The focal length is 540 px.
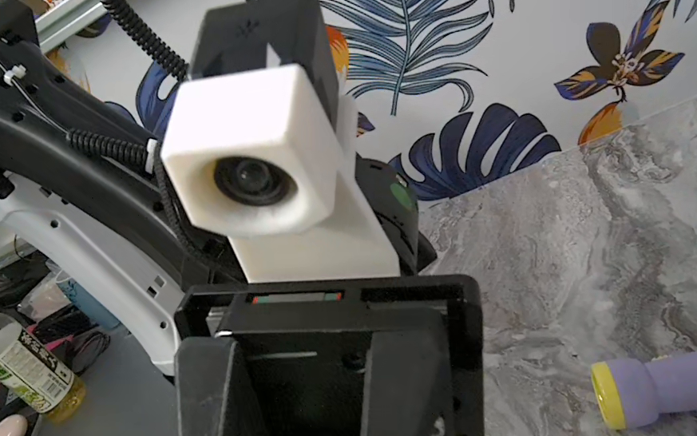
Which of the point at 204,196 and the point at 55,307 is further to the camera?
the point at 55,307

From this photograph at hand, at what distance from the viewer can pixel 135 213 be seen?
11.39 inches

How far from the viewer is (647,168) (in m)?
0.600

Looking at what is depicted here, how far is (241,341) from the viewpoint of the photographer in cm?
15.8

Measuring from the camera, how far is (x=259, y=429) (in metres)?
0.162

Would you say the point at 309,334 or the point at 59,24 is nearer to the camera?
the point at 309,334

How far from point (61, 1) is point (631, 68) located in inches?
26.08

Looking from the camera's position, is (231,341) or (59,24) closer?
(231,341)

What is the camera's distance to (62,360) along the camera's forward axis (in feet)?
2.478

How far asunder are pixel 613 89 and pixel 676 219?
22.4 centimetres

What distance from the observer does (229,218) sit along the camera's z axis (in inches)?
5.49

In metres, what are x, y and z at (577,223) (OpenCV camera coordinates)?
(0.233, 0.007, 0.582)

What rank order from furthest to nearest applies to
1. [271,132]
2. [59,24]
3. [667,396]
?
[59,24] > [667,396] > [271,132]

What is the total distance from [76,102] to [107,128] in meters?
0.023

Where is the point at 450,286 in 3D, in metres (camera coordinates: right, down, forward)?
(0.030, 0.020, 0.165)

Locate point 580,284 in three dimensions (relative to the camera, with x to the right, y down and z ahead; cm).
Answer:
(21.5, 6.0, 52.4)

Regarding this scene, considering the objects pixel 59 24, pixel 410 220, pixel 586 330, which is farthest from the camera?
pixel 59 24

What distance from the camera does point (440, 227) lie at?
26.34 inches

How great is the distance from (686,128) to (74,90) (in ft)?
1.986

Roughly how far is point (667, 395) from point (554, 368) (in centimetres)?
9.3

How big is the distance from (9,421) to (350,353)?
73.6cm

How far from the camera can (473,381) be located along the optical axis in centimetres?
16.3

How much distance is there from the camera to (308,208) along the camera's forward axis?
0.434 ft
